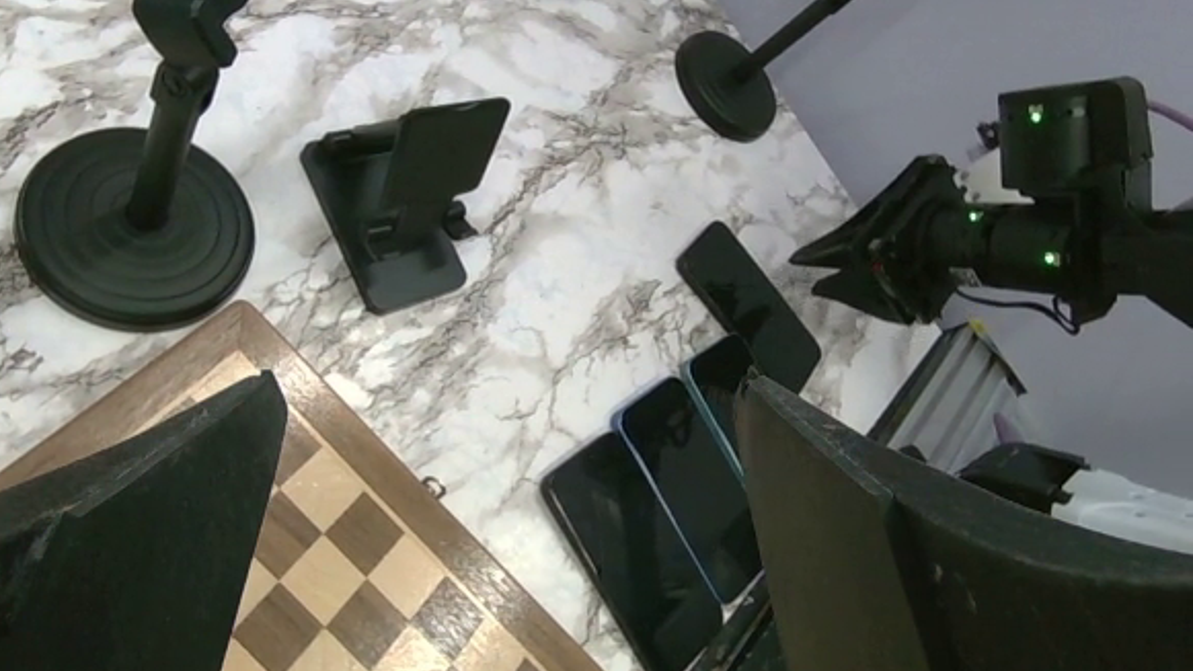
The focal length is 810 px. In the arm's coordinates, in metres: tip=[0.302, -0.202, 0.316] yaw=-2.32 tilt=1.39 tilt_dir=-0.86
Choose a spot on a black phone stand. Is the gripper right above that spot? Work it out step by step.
Black phone stand: pixel (415, 152)
Going straight down, the gripper lands at: (207, 593)
Offset right in the picture ≈ 0.046 m
Offset up in the picture ≈ 0.205 m
Picture right, in the arm's axes = (cos(yaw), sin(yaw)) = (cos(-2.32), sin(-2.32)) = (-0.681, -0.732)
Picture up, in the arm's axes = (-sin(yaw), cos(yaw)) = (0.732, -0.681)
Move = offset right × picture right + offset up × picture up = 0.046 × (-0.681, -0.732) + 0.205 × (0.732, -0.681) = (0.119, -0.173) m
Target = tip + move = (0.302, -0.202) + (0.119, -0.173) = (0.421, -0.375) m
Length of the move = √(0.119² + (-0.173)²) = 0.210 m
Lined up (within 0.02 m)? 0.210 ≥ 0.02, so no
